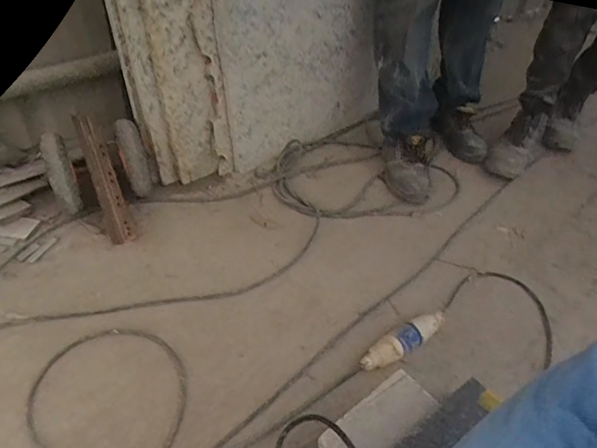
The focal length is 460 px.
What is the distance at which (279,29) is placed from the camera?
3.674 feet

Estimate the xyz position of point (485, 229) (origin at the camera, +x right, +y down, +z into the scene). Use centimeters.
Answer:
(47.3, 1.3, 116.0)

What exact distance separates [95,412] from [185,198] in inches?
22.37

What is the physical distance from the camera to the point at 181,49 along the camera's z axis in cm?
104.5

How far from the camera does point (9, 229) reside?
1063mm

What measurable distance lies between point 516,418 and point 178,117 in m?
1.015

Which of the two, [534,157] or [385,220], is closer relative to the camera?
[385,220]

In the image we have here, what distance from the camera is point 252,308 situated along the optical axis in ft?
3.086

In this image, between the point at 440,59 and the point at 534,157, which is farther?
the point at 534,157

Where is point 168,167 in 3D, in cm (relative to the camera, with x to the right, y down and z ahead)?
(-34.2, -14.8, 120.5)

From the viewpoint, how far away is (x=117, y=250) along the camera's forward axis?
1037 millimetres

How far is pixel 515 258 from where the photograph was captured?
109.8cm

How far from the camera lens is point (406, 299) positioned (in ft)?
3.246

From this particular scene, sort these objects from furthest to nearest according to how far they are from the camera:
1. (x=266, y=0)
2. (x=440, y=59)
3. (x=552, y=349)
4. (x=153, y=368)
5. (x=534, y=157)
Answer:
1. (x=534, y=157)
2. (x=440, y=59)
3. (x=266, y=0)
4. (x=552, y=349)
5. (x=153, y=368)

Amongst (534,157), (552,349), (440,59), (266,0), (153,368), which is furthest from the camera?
(534,157)

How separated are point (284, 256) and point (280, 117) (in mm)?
433

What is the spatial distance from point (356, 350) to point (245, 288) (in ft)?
0.894

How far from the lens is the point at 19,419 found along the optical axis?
0.748 metres

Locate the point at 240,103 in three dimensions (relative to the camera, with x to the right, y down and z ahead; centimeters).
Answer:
(-14.6, -30.5, 116.2)

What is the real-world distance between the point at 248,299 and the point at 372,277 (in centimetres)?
28.2

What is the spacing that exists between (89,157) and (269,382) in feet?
2.213

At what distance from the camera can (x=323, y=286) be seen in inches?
38.92

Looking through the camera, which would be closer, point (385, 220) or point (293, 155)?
point (385, 220)
